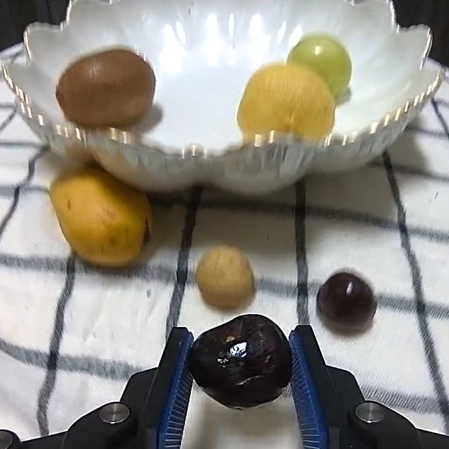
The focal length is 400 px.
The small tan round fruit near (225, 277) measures 3 cm across.
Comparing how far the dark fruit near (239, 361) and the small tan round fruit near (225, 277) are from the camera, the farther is the small tan round fruit.
